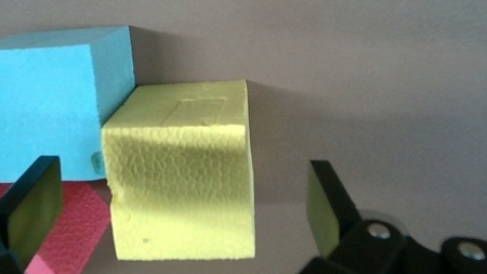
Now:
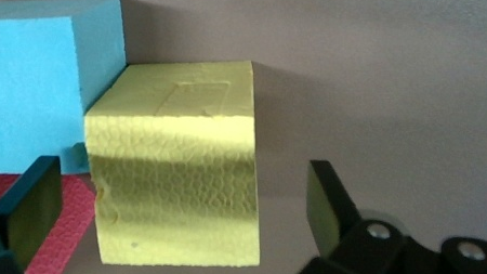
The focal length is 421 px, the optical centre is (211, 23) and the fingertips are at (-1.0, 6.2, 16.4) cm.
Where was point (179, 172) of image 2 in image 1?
[182, 175]
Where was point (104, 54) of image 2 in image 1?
[116, 76]
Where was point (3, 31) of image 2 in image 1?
[32, 58]
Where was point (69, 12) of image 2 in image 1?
[87, 40]
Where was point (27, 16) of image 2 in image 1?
[52, 45]
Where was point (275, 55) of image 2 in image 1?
[267, 73]
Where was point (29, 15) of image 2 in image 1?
[54, 44]
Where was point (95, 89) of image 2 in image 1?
[110, 106]
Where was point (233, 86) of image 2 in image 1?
[228, 101]
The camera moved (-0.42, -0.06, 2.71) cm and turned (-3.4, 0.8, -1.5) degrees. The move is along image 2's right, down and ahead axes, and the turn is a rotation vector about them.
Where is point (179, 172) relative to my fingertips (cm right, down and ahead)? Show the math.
In image 1: (182, 175)
Lens distortion: small
With the camera's turn undone = (182, 175) rotated by (3.4, -0.8, 1.5) degrees = (173, 147)
Disparity in y = 147 - 172 = -25 px
Pixels from centre = 147 - 23 = 124 px
Depth = (focal length · move down - pixels from centre · move ahead) / disparity = (421 · (-0.06) - 124 · 2.71) / (-25) = (-25.26 - 336.04) / (-25) = -361.3 / (-25) = 14.5 cm
Right of the camera = (x - centre x) · depth / focal length = (179 - 211) · 14.5 / 421 = -1.1 cm
Down from the camera = (y - centre y) · depth / focal length = (172 - 23) · 14.5 / 421 = 5.1 cm
From the fingertips = (right, down, depth) - fingertips = (-1.1, 5.1, 14.5) - (-1.0, 6.2, 16.4) = (-0.1, -1.1, -1.9) cm
Is that point where the fingertips would close? maybe
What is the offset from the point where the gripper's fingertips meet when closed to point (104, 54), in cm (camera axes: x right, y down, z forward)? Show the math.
In image 1: (116, 76)
Lens distortion: small
With the camera's turn undone = (116, 76) rotated by (3.4, -0.8, 1.5) degrees = (109, 48)
Disparity in y = 48 - 54 = -6 px, too small to triangulate
Depth by eye ≈ 17.4 cm
Right of the camera = (x - centre x) · depth / focal length = (104 - 211) · 17.4 / 421 = -4.4 cm
Down from the camera = (y - centre y) · depth / focal length = (54 - 23) · 17.4 / 421 = 1.3 cm
From the fingertips = (right, down, depth) - fingertips = (-4.4, 1.3, 17.4) - (-1.0, 6.2, 16.4) = (-3.4, -4.9, 1.0) cm
Is that point where the fingertips would close? no
